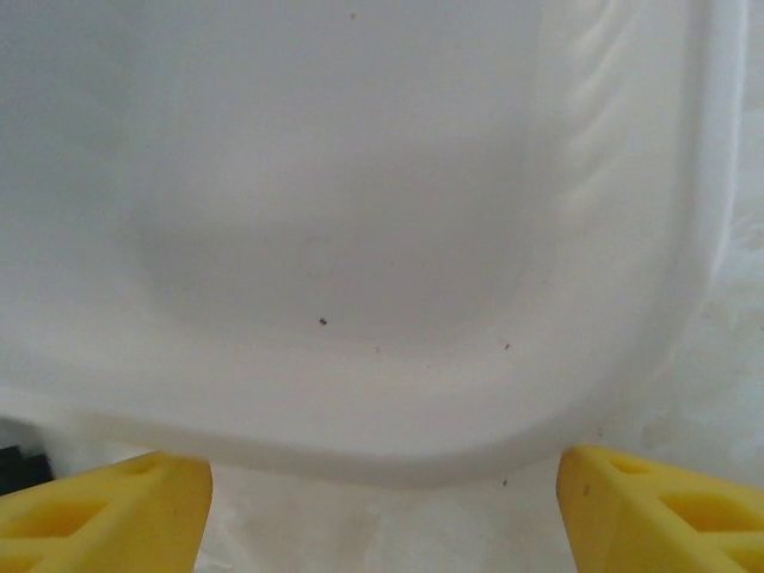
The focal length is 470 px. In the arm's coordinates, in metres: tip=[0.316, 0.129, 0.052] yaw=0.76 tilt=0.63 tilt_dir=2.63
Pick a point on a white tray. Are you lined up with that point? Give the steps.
White tray: at (481, 185)
Where the gripper would land if it went straight down: (414, 436)
Error right in the image ~ 0.021 m
Error up in the image ~ 0.071 m
Image right, in the arm's axes = (cos(yaw), sin(yaw)) = (cos(0.76), sin(0.76)) = (0.725, 0.689)
Image up, in the arm's axes = (-sin(yaw), cos(yaw)) = (-0.689, 0.725)
Move = error right * image right + error up * image up = 0.021 * (0.725, 0.689) + 0.071 * (-0.689, 0.725) = (-0.034, 0.066) m
New position = tip + move = (0.316, 0.129) + (-0.034, 0.066) = (0.282, 0.195) m
Length of the move = sqrt((-0.034)**2 + 0.066**2) = 0.074 m
Lined up (within 0.02 m)? 0.074 >= 0.02, so no
